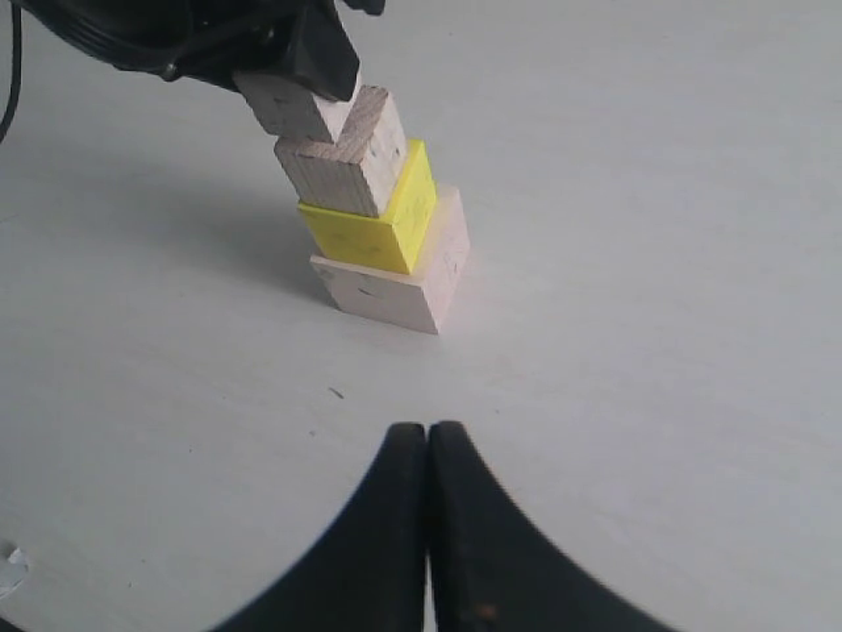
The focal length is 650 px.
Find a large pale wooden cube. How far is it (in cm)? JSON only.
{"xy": [413, 302], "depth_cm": 43.0}
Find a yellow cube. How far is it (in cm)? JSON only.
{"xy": [384, 242], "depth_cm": 37.8}
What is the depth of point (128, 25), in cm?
22.4
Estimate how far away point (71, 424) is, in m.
0.498
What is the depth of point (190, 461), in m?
0.466
